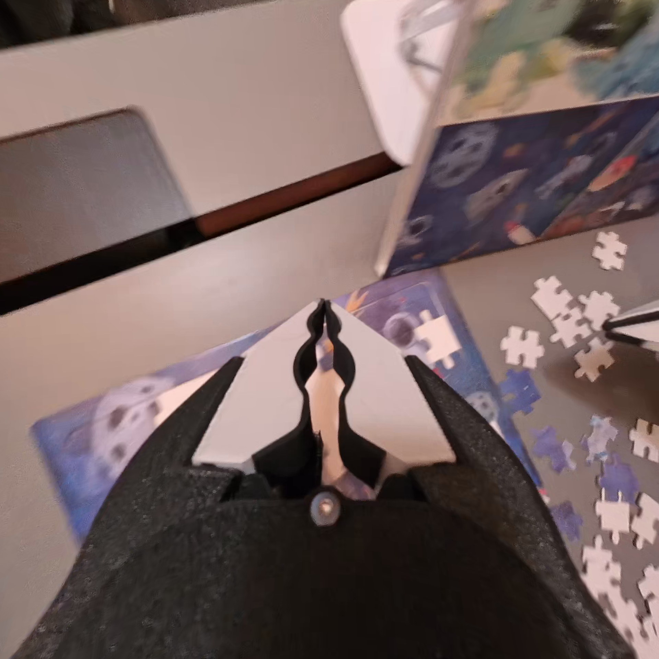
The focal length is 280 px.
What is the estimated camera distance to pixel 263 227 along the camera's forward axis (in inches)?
8.27

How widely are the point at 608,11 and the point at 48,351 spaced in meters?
0.317

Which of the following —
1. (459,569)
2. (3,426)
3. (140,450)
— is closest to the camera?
(459,569)

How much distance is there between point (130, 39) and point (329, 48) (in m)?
0.157

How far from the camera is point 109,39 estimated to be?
0.209 metres

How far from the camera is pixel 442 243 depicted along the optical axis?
0.201m

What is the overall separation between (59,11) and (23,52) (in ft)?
3.894

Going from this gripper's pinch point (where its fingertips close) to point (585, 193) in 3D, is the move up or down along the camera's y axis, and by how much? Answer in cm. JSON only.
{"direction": "up", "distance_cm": 8.6}

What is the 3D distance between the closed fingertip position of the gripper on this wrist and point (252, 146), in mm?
157

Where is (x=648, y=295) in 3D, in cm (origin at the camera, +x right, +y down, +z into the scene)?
(30.3, -3.2, 26.3)

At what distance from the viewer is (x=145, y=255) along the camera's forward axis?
19.8cm

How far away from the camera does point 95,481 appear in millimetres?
172

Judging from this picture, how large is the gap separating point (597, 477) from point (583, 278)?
17.2cm

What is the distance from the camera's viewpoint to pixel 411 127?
236 mm

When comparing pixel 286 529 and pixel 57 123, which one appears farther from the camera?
pixel 57 123

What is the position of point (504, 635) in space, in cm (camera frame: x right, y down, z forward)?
(2.4, 4.2, 3.8)

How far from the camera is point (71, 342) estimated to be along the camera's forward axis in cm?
17.9

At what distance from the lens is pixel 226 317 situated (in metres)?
0.197

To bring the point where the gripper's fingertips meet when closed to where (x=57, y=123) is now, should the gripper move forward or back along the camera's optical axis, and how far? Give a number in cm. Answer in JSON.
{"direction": "forward", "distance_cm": 4.2}

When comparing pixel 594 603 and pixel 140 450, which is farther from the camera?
pixel 140 450

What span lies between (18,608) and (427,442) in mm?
258

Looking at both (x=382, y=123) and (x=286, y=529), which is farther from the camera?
(x=382, y=123)

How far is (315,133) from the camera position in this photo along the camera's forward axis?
22.8cm

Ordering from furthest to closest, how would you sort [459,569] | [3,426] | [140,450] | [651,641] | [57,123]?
[651,641] > [57,123] > [3,426] > [140,450] > [459,569]

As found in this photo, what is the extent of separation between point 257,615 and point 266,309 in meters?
0.176

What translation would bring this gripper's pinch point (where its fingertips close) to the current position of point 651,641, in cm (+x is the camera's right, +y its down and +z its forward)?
(25.7, 26.4, 6.8)

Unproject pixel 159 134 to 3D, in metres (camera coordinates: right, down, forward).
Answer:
(-0.127, -0.145, 0.206)
